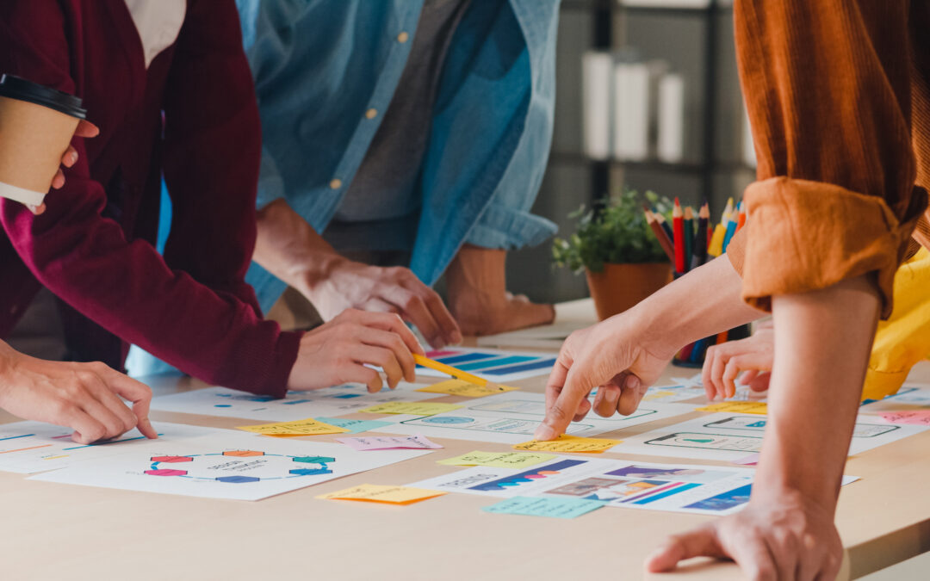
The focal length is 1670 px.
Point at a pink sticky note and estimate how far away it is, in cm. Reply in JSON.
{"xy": [390, 442], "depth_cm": 128.0}
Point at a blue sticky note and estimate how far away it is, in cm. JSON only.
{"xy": [545, 507], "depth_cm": 110.6}
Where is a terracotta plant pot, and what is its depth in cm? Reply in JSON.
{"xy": [625, 286], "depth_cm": 187.1}
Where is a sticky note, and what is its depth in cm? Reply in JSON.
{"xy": [383, 494], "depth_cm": 114.2}
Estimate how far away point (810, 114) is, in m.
1.000
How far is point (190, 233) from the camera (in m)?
1.598
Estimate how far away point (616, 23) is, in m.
4.094
